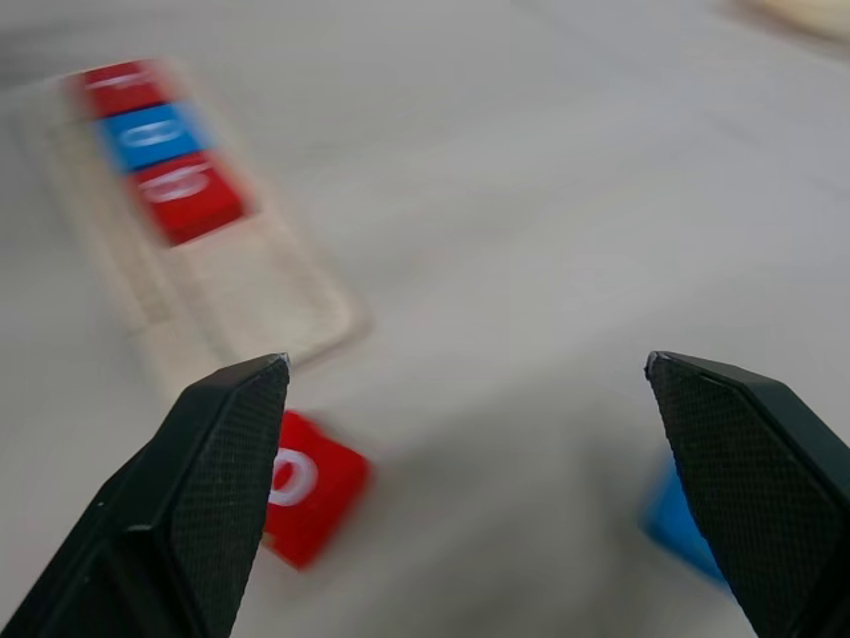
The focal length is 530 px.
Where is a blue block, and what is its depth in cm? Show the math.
Location: (142, 138)
Edges: (111, 147), (193, 121)
Span in the image = √((193 - 111)² + (147 - 121)²) = 86 px
Physical span ≈ 3.1 cm
Distance = focal length × physical span / span in the image = 530 × 3.1 / 86 = 19.1 cm
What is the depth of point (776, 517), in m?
0.067
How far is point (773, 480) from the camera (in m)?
0.068
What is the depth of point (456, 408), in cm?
15.1
